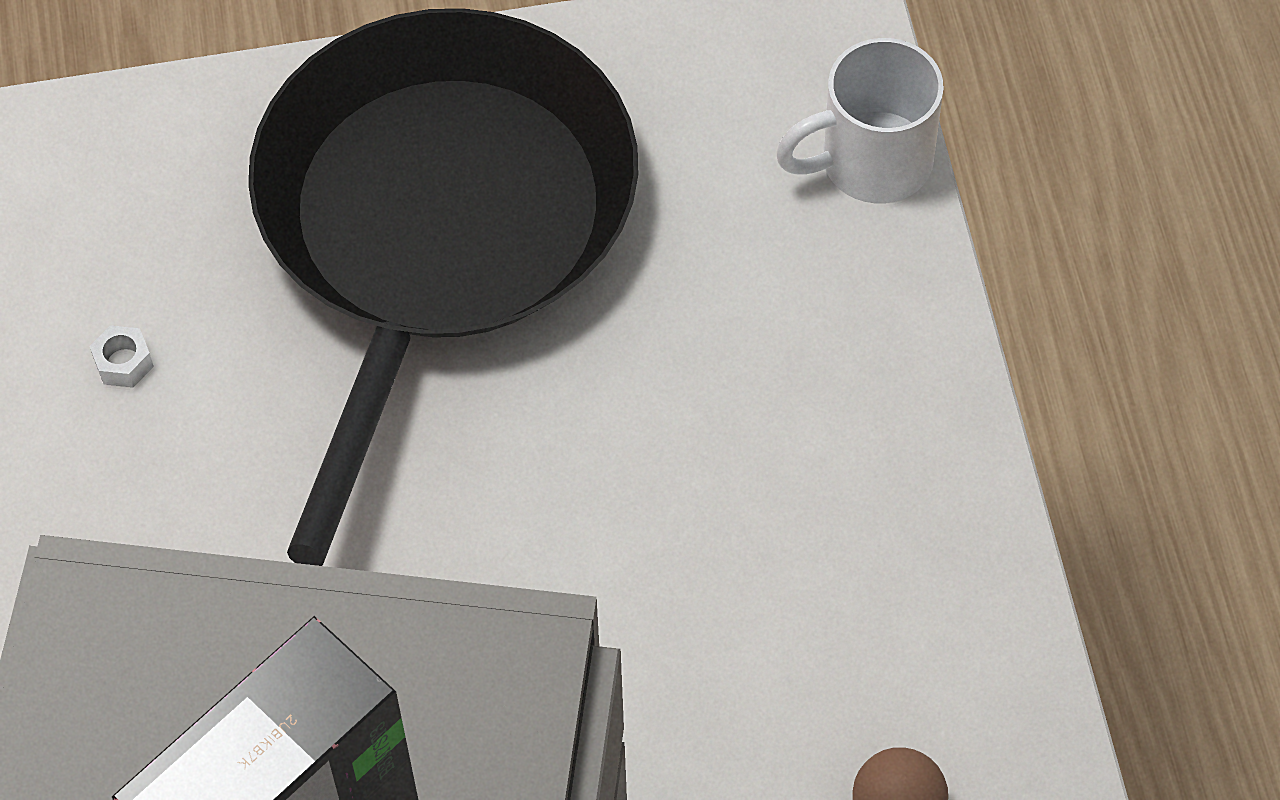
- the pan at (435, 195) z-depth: 187 cm
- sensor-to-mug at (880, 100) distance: 189 cm
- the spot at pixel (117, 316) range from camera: 183 cm
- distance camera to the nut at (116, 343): 182 cm
